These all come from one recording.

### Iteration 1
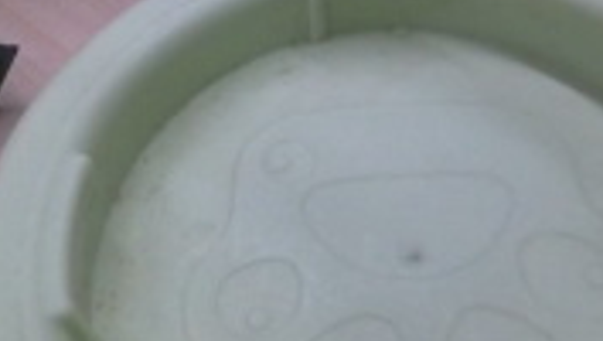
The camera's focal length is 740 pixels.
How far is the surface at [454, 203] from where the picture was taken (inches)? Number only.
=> 3
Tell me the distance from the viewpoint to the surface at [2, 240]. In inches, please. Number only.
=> 3

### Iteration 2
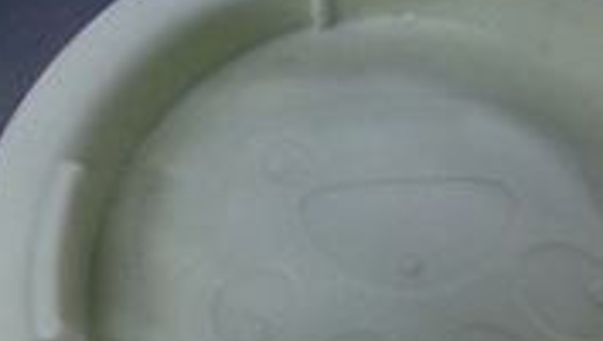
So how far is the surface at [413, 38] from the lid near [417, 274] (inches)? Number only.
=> 1
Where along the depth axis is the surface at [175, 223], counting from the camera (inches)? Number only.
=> 3
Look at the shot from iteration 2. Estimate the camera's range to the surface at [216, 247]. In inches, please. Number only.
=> 3

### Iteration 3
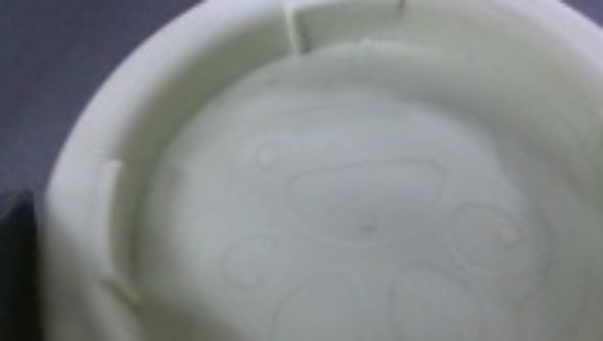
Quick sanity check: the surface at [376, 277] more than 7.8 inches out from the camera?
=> no

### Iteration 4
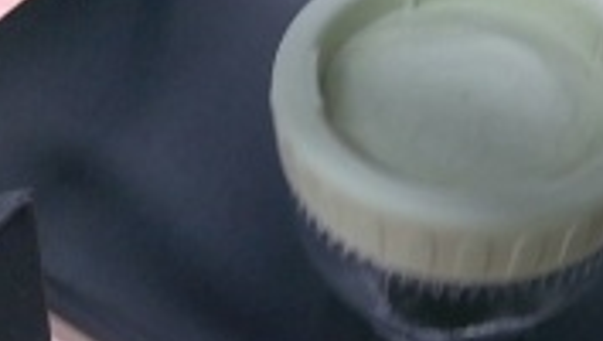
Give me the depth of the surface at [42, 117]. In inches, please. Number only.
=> 10
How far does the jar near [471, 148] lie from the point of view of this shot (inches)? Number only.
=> 6
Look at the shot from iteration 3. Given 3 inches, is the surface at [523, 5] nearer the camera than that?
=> no
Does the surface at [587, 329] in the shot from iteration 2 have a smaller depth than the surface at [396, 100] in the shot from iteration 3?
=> yes
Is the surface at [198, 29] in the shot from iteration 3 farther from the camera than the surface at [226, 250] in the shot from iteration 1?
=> yes
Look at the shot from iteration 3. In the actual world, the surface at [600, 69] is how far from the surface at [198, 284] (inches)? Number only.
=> 2
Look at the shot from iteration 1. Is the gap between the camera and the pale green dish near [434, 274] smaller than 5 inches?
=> yes
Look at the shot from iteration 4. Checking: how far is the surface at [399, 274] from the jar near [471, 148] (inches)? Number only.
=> 1
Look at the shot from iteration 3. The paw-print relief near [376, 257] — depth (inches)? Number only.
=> 4
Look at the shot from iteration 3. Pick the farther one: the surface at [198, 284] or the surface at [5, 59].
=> surface at [5, 59]
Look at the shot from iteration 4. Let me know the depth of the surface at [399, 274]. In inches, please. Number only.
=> 6
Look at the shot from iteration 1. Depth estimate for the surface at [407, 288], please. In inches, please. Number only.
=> 3
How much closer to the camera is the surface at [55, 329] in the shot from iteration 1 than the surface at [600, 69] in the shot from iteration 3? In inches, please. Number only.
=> 1
